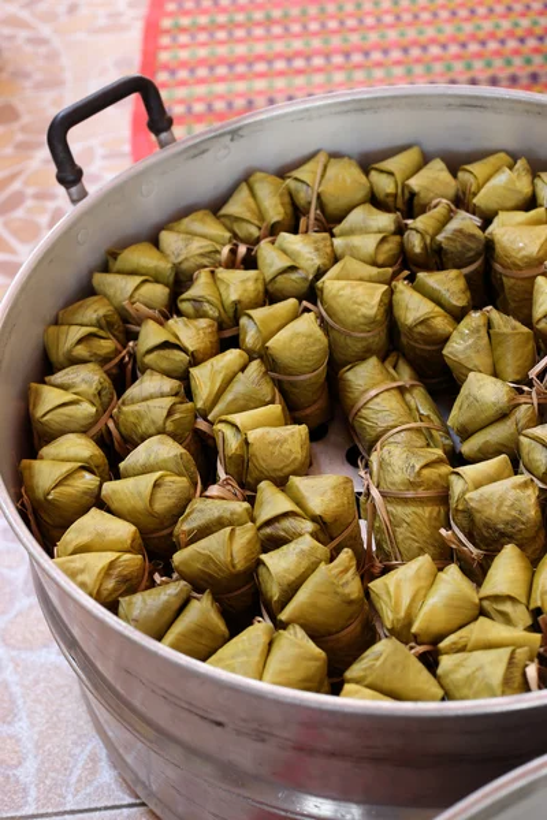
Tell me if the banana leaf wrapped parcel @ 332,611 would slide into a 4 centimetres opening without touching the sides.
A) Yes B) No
B) No
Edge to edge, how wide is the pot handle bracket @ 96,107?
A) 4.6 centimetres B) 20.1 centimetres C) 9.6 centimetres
C) 9.6 centimetres
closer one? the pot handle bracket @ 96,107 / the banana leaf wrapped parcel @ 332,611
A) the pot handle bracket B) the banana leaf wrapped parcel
B) the banana leaf wrapped parcel
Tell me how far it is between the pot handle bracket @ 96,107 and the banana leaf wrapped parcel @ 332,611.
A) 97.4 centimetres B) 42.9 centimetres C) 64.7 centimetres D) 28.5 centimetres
B) 42.9 centimetres
